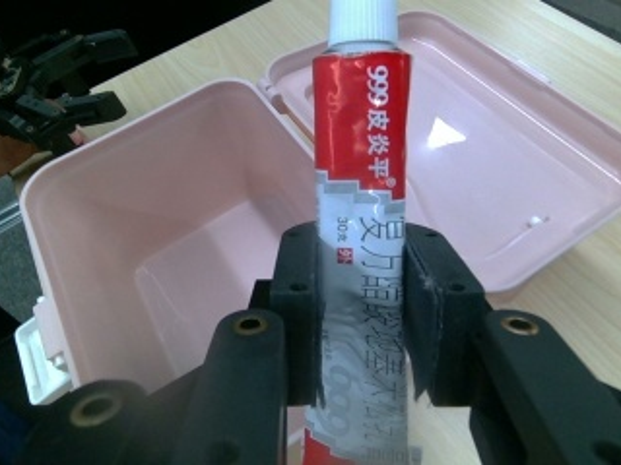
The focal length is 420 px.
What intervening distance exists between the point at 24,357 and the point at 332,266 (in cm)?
20.7

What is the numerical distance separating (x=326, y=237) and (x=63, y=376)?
184 millimetres

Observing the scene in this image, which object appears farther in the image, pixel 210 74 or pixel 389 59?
pixel 210 74

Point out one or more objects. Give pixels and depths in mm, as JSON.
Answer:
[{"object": "red-and-silver tube", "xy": [361, 204], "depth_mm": 87}]

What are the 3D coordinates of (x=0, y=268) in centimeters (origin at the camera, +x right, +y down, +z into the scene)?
(-87.3, 10.2, 120.6)

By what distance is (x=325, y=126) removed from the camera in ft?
0.286

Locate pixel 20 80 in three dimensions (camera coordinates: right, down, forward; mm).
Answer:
(-238, -125, 350)

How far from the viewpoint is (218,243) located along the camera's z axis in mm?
368

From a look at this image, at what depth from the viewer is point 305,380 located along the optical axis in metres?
0.078

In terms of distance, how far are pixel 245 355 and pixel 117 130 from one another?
9.82 inches

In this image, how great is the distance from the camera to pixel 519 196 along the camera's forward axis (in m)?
0.252

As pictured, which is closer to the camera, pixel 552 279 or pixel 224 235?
pixel 552 279

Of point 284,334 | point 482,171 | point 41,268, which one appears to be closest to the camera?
point 284,334

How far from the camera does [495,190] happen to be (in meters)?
0.256

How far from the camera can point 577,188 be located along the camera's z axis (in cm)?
24.9

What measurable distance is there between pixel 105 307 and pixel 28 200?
7.9 centimetres

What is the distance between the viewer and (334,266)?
9.0 cm

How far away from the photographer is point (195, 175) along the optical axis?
13.01 inches
